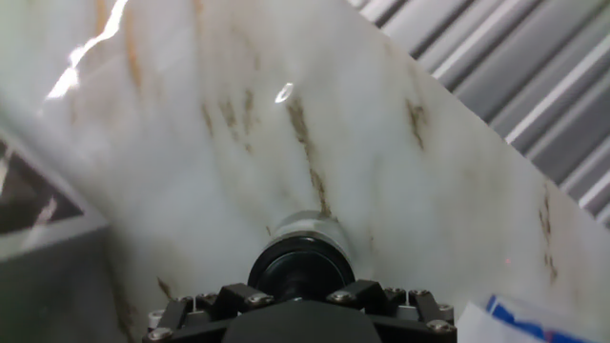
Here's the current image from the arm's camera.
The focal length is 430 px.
### please estimate depth for the spot at pixel <584, 275>
Use metres.
0.355

### Give the depth of the lid at <301, 266> relative to the camera. Use metres.
0.251

### How far back from the lens is the spot at pixel <224, 205>? Use metres.
0.365

### Distance of the spot at pixel <74, 44> from the lens? Use metres.
0.364

### What's the range from the camera to the spot at pixel <593, 70>? Use metres.
0.350

